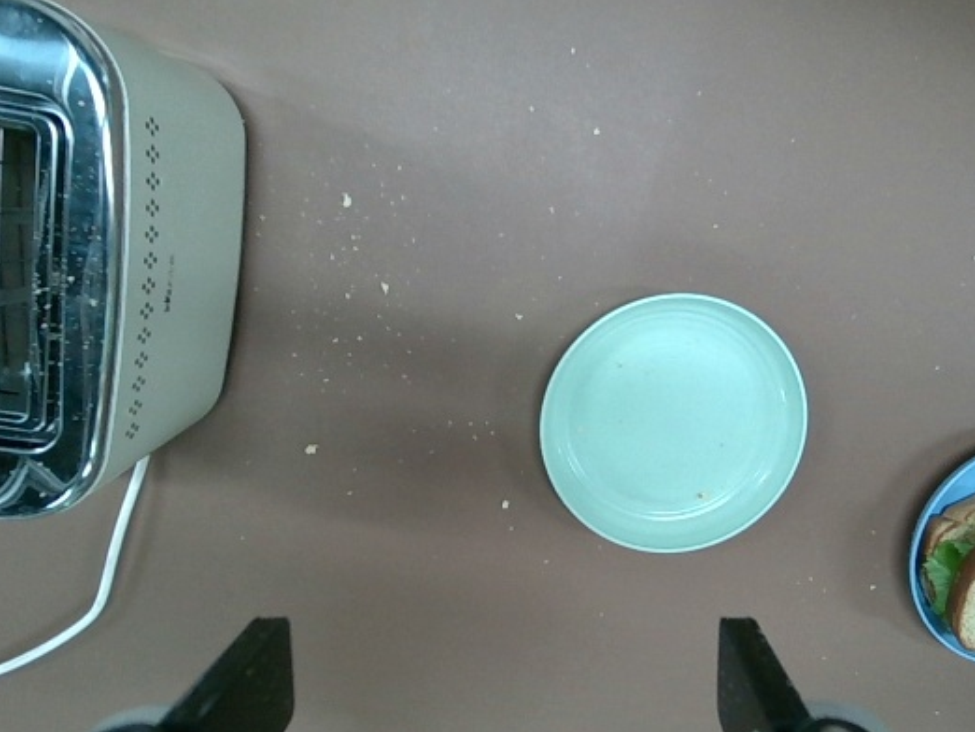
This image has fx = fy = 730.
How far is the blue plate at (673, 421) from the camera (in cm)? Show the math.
Physical span: about 20.1 cm
Edge pixels: (540, 422), (805, 422)
Span in pixels = 805 - 540 = 265 px
Depth = focal length * physical span / span in pixels = 730 * 20.1 / 265 = 55.4 cm
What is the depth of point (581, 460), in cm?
55.0
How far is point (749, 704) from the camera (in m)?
0.12
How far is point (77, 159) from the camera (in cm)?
31.9
